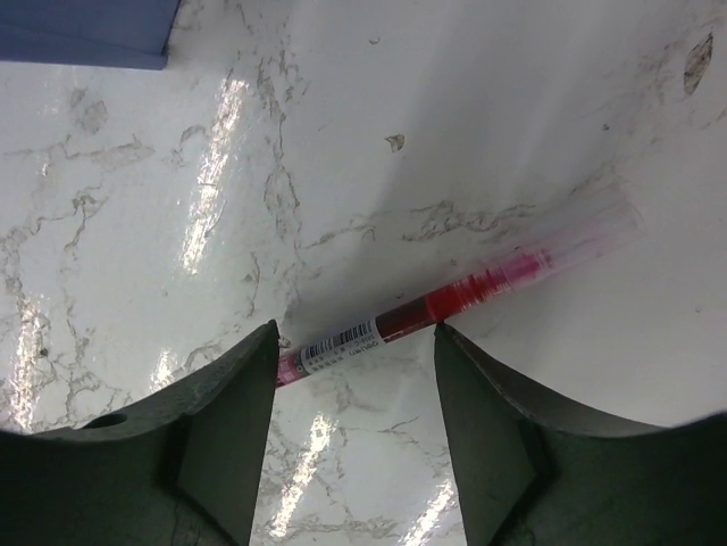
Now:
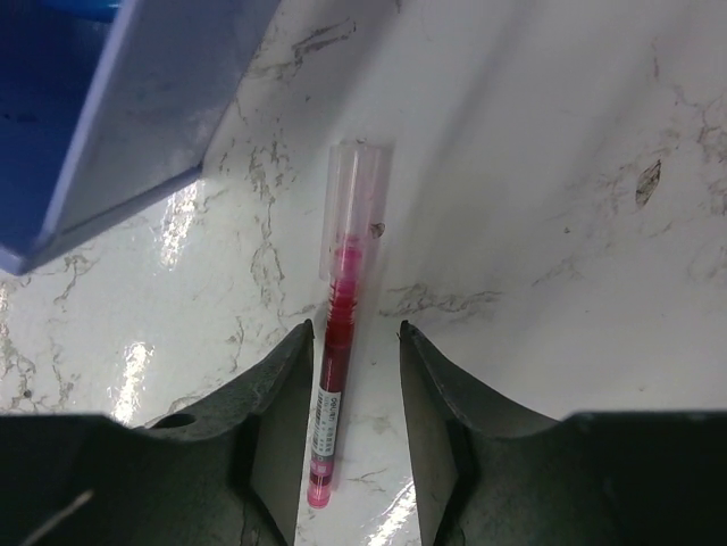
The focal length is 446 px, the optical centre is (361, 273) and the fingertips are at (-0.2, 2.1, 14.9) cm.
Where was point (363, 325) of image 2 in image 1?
[386, 253]
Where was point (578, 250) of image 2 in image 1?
[620, 150]
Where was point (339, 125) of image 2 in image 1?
[343, 27]
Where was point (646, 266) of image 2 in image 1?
[699, 163]
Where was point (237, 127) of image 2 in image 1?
[243, 38]
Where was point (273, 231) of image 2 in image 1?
[285, 152]
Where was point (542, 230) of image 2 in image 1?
[578, 129]
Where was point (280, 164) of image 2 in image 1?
[289, 75]
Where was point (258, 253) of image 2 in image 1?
[270, 178]
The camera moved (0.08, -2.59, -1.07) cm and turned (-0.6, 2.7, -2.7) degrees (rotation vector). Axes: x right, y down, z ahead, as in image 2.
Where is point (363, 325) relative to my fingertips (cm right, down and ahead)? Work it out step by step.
Same point in image 1: (386, 253)
Lens distortion: small
Corrected for the turn = (386, 253) rotated by (0.6, -2.7, 2.7) degrees = (366, 249)
Parallax in y = 249 - 325 = -76 px
Pixels from centre = 249 - 273 = -24 px
Depth = (focal length × move down - pixels from centre × move ahead) / parallax = (446 × (-2.59) - (-24) × (-1.07)) / (-76) = (-1155.14 - 25.68) / (-76) = -1180.82 / (-76) = 15.5 cm
Right of the camera = (x - centre x) × depth / focal length = (363 - 361) × 15.5 / 446 = 0.1 cm
Down from the camera = (y - centre y) × depth / focal length = (325 - 273) × 15.5 / 446 = 1.8 cm
Offset = (right, down, depth) - fingertips = (0.1, 1.8, 15.5) - (-0.2, 2.1, 14.9) = (0.3, -0.3, 0.6) cm
Between the fingers? maybe
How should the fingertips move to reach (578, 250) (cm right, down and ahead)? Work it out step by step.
Same point in image 1: (620, 150)
Lens distortion: small
Corrected for the turn = (620, 150) rotated by (0.6, -2.7, 2.7) degrees = (599, 160)
Parallax in y = 160 - 250 = -90 px
Pixels from centre = 160 - 273 = -113 px
Depth = (focal length × move down - pixels from centre × move ahead) / parallax = (446 × (-2.59) - (-113) × (-1.07)) / (-90) = (-1155.14 - 120.91) / (-90) = -1276.05 / (-90) = 14.2 cm
Right of the camera = (x - centre x) × depth / focal length = (578 - 361) × 14.2 / 446 = 6.9 cm
Down from the camera = (y - centre y) × depth / focal length = (250 - 273) × 14.2 / 446 = -0.7 cm
Offset = (right, down, depth) - fingertips = (6.9, -0.7, 14.2) - (-0.2, 2.1, 14.9) = (7.1, -2.8, -0.7) cm
Between the fingers? no
